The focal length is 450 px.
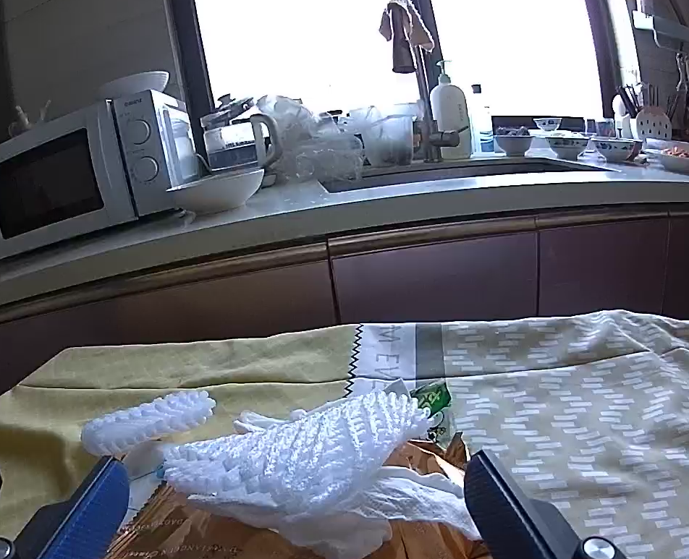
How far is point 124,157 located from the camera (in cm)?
73.9

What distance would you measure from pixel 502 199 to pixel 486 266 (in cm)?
10.7

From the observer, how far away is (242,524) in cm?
14.4

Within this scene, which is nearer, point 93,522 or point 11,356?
point 93,522

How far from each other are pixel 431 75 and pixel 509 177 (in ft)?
1.826

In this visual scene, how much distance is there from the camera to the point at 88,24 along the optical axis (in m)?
0.939

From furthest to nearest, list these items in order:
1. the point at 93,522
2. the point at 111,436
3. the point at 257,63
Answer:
the point at 257,63 > the point at 111,436 > the point at 93,522

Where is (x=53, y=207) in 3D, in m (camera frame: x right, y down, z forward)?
(-0.568, -0.164, 0.743)

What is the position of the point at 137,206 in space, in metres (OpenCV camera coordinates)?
(-0.386, -0.148, 0.772)

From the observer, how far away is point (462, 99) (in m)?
1.097

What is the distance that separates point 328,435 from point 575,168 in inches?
40.97

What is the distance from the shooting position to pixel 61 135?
0.694 m

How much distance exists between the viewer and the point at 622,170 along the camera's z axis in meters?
0.831

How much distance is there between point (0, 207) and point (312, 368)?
0.823 metres

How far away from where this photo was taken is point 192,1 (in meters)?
1.055

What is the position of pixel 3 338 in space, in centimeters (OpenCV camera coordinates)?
(-58.6, 8.4, 60.1)

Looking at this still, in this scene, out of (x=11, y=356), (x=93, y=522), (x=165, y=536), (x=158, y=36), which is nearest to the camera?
(x=93, y=522)

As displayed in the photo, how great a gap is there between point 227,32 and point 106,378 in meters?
1.112

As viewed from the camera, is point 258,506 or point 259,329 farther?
point 259,329

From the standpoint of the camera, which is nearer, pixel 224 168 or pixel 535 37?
pixel 224 168

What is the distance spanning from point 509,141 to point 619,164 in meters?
0.317

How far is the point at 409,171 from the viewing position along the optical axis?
40.97 inches

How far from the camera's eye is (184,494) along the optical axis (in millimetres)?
156
